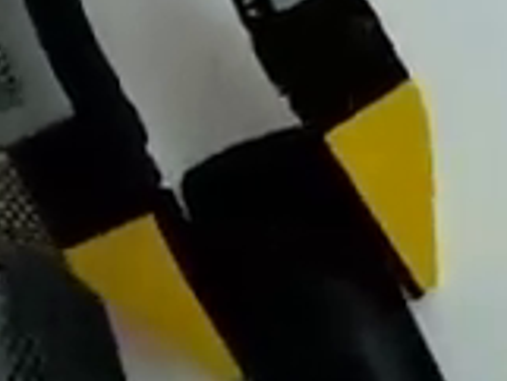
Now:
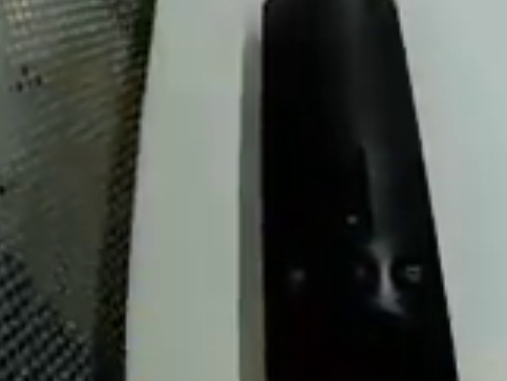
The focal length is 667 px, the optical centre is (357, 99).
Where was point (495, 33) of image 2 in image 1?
[433, 98]
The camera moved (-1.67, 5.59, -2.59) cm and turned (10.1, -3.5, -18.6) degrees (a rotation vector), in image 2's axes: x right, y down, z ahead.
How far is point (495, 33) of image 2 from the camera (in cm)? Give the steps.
Same point in image 1: (433, 98)
Lens distortion: small
Corrected for the turn = (433, 98) rotated by (-10.1, 3.5, 18.6) degrees = (453, 247)
Shift in y = 247 - 33 = 214 px
Pixels from centre = 247 - 99 = 148 px
Depth = (focal length · move down - pixels from centre · move ahead) / shift = (667 · 5.59 - 148 · (-2.59)) / 214 = (3728.53 - (-383.32)) / 214 = 4111.85 / 214 = 19.2 cm
